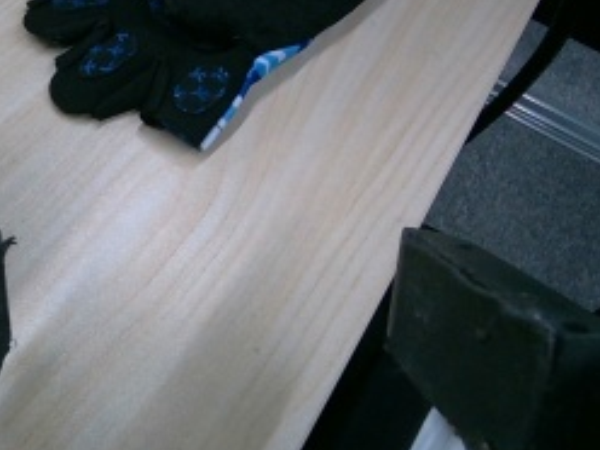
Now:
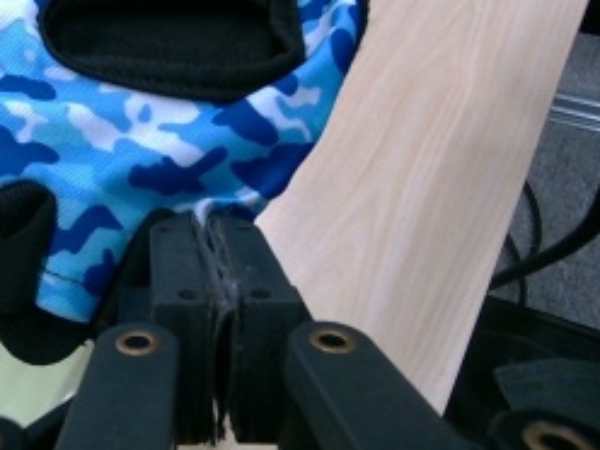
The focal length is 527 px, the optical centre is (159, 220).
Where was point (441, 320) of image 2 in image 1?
[404, 160]
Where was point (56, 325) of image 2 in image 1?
on the gripper
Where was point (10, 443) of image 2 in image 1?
on the gripper
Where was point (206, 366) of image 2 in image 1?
on the gripper
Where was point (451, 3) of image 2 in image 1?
out of view
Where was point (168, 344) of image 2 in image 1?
on the gripper
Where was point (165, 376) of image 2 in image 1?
on the gripper
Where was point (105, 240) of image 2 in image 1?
moved
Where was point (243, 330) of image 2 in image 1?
on the gripper
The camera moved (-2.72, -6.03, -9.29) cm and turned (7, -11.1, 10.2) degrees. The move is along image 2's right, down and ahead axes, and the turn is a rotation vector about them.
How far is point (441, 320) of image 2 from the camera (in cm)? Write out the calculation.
Same point in image 1: (404, 160)
Lens distortion: small
Without the rotation = (404, 160) rotated by (-7, 11.1, -10.2) degrees = (527, 165)
Disparity in y = 165 − 320 = -155 px
Pixels from centre = 165 − 220 = -55 px
Depth = (focal length × move down − pixels from centre × move ahead) ÷ disparity = (527 × (-6.03) − (-55) × (-9.29)) ÷ (-155) = (-3177.81 − 510.95) ÷ (-155) = -3688.76 ÷ (-155) = 23.8 cm
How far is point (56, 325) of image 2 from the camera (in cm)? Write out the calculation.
Same point in image 1: it moves with the camera, so can't triangulate
Estimated depth ≈ 10.3 cm
